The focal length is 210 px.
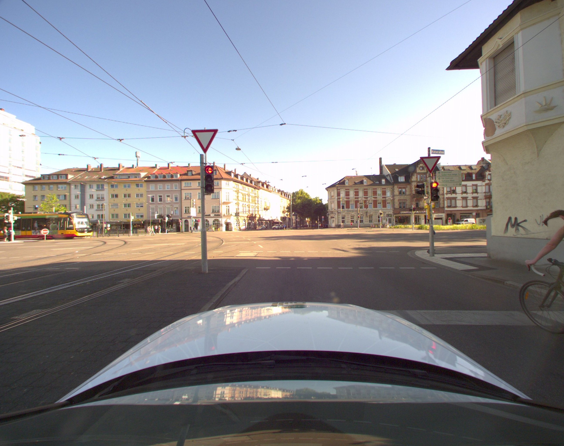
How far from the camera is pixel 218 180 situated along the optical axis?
191ft

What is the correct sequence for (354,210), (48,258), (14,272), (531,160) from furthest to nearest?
(354,210), (48,258), (14,272), (531,160)

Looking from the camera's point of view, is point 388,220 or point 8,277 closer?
point 8,277

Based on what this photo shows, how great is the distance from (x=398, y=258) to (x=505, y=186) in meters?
4.14

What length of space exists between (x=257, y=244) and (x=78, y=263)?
28.8ft

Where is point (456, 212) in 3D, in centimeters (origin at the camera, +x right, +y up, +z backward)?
(4598, 259, -5686)

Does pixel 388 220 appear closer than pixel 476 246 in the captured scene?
No

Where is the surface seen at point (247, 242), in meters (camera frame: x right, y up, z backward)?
(-2.87, -1.55, -15.57)

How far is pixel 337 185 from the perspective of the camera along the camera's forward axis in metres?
57.3

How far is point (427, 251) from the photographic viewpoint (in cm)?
1024

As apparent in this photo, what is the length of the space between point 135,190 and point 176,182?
38.1 ft

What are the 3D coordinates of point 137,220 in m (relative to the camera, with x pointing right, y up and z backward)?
(-40.01, 0.29, -56.84)

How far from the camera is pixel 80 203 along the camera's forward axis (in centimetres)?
5835

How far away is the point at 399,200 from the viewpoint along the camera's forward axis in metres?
57.2

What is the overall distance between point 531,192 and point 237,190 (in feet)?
199

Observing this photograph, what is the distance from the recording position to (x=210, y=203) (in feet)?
191

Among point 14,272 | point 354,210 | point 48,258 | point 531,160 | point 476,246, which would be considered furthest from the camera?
point 354,210

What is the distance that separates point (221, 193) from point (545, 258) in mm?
59714

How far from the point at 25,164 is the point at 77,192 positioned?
46.5 meters

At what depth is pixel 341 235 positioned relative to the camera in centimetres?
2231

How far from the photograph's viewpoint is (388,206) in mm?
58803

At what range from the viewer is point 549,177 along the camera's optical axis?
5870mm

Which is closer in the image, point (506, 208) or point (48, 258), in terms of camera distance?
point (506, 208)
